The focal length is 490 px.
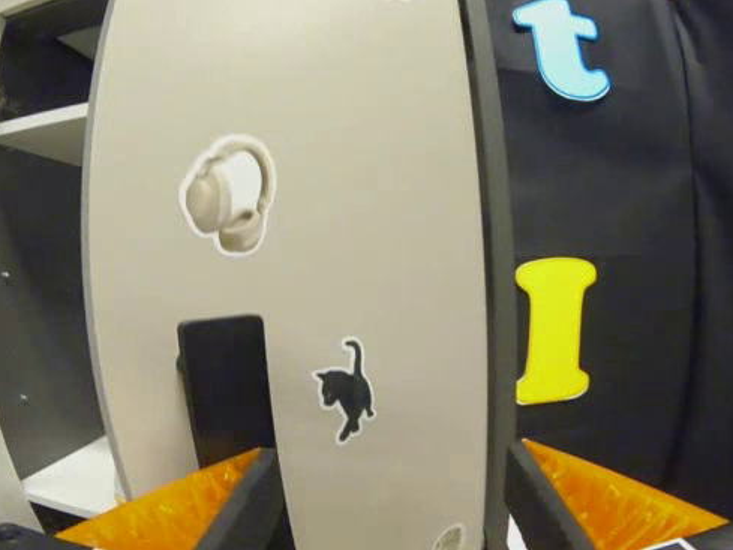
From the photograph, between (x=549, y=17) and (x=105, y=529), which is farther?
(x=549, y=17)

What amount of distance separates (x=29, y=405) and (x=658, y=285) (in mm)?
1146

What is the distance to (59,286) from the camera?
0.54 m

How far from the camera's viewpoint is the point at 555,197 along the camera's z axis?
893mm

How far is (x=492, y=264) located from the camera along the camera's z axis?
1.113ft

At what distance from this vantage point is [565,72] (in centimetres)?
87.0

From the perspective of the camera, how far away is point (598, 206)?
0.90m

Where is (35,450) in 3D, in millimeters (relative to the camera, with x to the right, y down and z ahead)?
(-398, 250, 443)

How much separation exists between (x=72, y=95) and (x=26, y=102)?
0.358ft

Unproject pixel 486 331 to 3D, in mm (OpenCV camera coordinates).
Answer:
(87, 48, 342)

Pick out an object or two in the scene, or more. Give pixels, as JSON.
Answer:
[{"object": "matt dark handle", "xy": [228, 406]}]

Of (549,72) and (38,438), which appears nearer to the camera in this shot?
(38,438)

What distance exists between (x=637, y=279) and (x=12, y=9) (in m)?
1.18

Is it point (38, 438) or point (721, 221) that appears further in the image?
point (721, 221)

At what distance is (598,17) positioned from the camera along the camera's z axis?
0.88 meters

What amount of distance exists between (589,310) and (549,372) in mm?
165

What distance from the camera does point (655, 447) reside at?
945mm

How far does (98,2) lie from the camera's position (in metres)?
0.37
